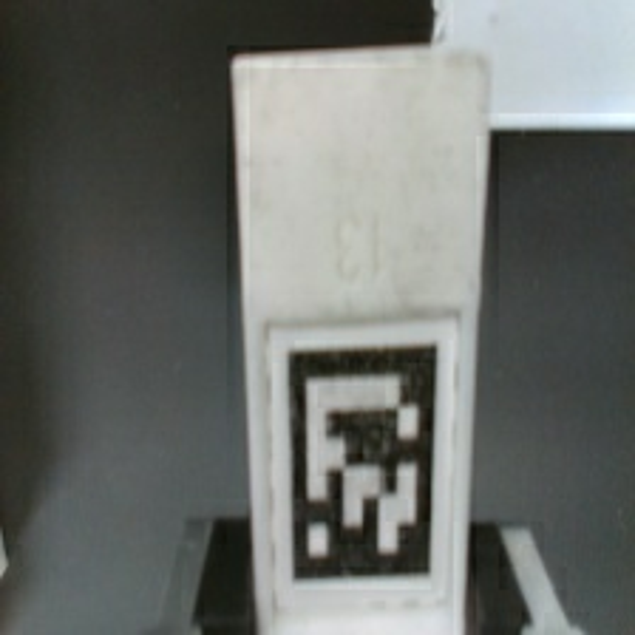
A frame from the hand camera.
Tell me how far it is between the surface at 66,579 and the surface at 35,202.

2.5 in

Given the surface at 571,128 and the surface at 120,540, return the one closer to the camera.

The surface at 571,128

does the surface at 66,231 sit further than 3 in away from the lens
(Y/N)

Y

